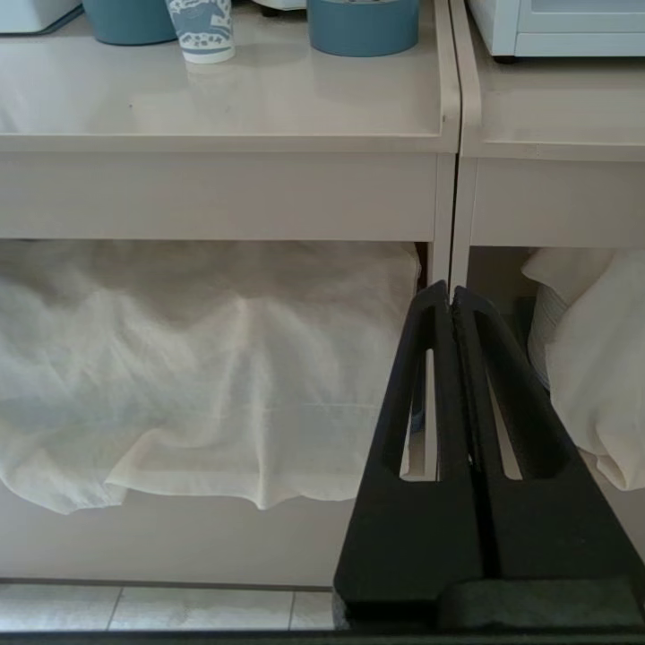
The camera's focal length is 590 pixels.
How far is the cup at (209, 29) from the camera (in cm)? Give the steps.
True span ≈ 5.3 cm
Endpoints: (176, 32), (231, 28)
Apparent span = √((231 - 176)² + (32 - 28)²) = 55 px
Distance from the camera = focal length × true span / apparent span = 590 × 5.3 / 55 = 56.9 cm
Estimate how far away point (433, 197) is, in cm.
49.8
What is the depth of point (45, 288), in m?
0.790
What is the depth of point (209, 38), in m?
0.563
